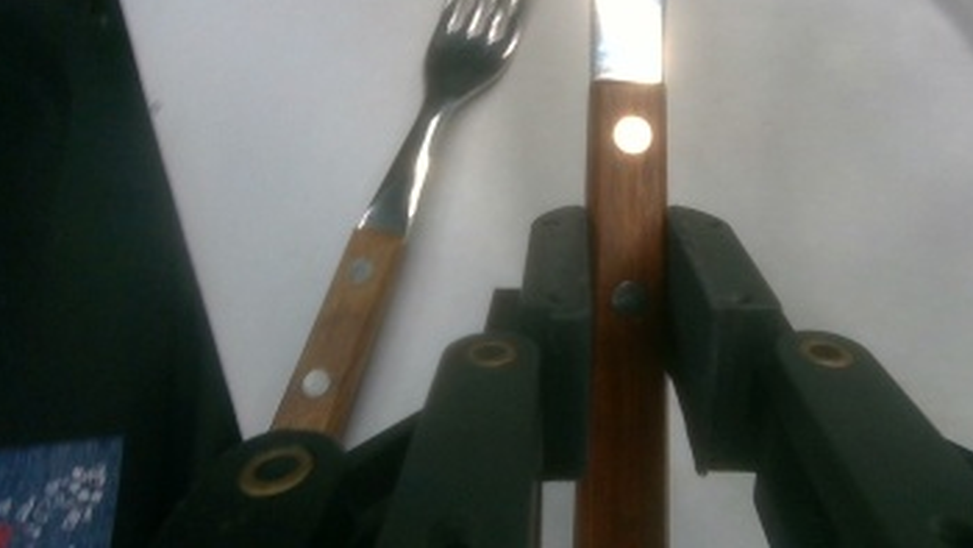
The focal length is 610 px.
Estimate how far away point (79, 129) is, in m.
0.207
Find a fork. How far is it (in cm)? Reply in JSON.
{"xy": [476, 31], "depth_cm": 17.7}
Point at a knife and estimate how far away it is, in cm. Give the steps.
Pixel: (624, 482)
Endpoints: (592, 214), (664, 214)
Size in pixels = 664 − 592 = 72 px
Physical size ≈ 1.1 cm
Depth = focal length × physical size / size in pixels = 610 × 1.1 / 72 = 9.3 cm
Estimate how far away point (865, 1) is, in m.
0.176
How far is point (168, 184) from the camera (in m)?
0.168
